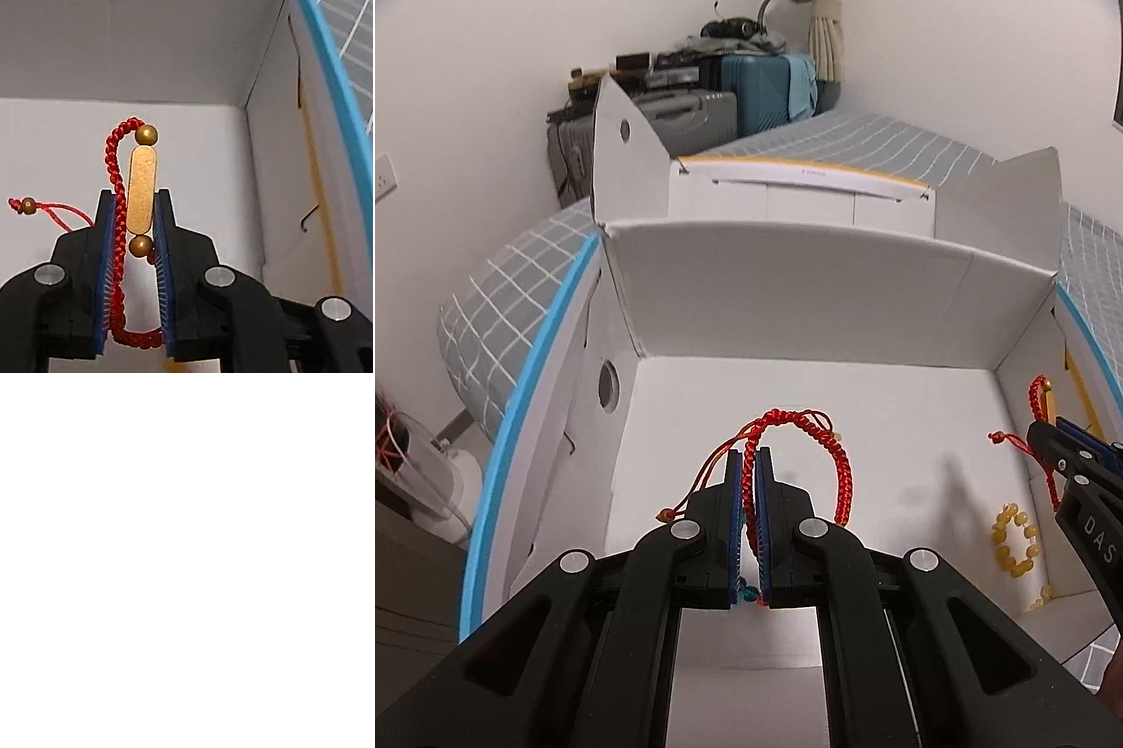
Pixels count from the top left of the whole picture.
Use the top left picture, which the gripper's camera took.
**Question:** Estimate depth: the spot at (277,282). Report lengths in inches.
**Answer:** It's 7.6 inches away.

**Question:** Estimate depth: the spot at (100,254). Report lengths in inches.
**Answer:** It's 3.5 inches away.

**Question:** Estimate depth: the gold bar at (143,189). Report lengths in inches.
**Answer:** It's 4.7 inches away.

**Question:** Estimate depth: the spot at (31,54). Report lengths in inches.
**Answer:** It's 8.1 inches away.

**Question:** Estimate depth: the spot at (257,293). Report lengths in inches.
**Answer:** It's 3.1 inches away.

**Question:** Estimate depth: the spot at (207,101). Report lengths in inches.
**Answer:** It's 10.1 inches away.

